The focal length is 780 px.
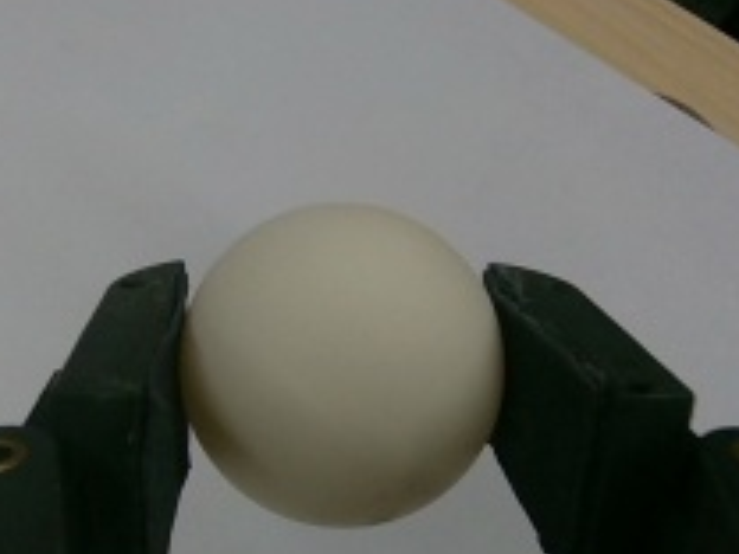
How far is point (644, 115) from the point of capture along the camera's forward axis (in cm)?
29.0

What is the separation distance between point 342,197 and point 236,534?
0.107 m

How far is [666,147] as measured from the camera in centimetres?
28.5

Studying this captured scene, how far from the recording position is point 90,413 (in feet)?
0.222

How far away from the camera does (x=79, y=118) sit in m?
0.232

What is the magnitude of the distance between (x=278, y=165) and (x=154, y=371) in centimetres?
17.3

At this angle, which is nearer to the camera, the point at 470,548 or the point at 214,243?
the point at 470,548

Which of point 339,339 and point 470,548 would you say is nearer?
point 339,339

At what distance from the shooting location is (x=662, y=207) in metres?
0.270

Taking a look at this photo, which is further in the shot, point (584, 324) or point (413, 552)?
point (413, 552)

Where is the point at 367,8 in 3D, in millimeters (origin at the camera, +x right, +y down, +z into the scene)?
(-1, -99, 288)

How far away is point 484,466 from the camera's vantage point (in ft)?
0.677

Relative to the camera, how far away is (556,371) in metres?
0.081

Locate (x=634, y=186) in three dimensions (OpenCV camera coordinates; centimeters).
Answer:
(8.7, -3.0, 27.2)

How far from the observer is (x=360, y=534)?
0.621 feet

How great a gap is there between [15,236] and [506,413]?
163mm

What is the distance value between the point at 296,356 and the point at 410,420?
13 millimetres

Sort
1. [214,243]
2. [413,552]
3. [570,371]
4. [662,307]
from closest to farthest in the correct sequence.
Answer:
1. [570,371]
2. [413,552]
3. [214,243]
4. [662,307]

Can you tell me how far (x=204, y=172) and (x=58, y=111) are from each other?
0.050 metres

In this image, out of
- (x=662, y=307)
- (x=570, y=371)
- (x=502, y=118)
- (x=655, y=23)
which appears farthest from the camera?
(x=655, y=23)

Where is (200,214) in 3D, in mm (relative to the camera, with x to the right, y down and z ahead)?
(-50, -18, 225)

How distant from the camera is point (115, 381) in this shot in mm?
70

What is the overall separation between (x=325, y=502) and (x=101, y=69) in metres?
0.203
